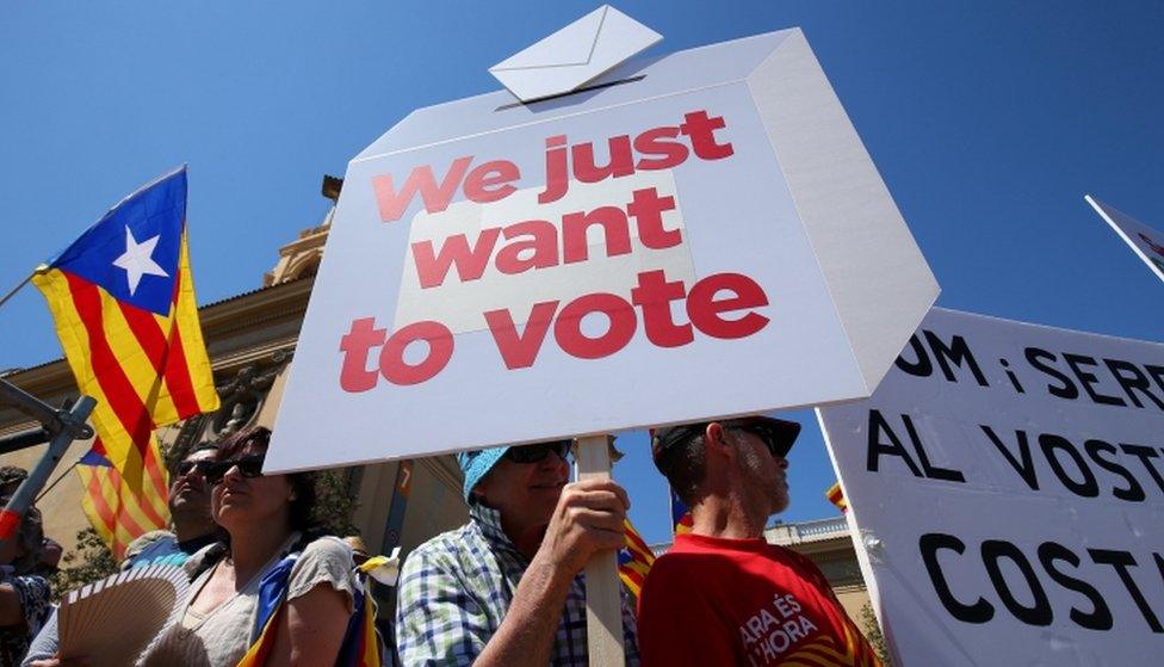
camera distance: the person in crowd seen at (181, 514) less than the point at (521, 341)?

no

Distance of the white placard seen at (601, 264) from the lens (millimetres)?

959 mm

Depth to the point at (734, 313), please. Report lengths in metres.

0.890 m

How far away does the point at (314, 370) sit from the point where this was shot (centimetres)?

95.0 cm

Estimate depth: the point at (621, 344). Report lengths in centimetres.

88.8 cm

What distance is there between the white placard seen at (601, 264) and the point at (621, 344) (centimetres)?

12.9 cm

